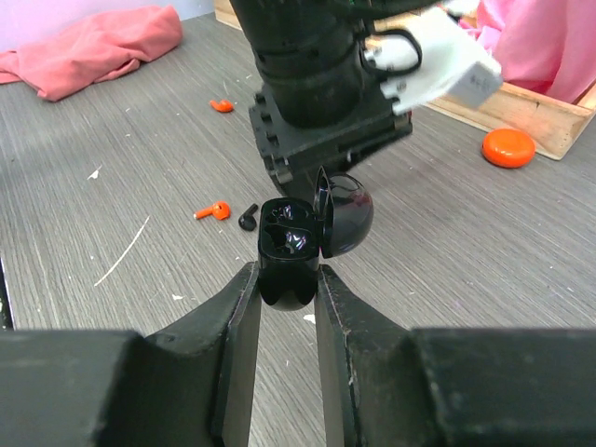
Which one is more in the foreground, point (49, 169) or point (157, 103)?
point (49, 169)

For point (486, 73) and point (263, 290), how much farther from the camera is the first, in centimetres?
9.3

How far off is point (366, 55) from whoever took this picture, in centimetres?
24.1

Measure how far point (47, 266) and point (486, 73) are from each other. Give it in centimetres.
36.3

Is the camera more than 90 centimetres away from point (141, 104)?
nope

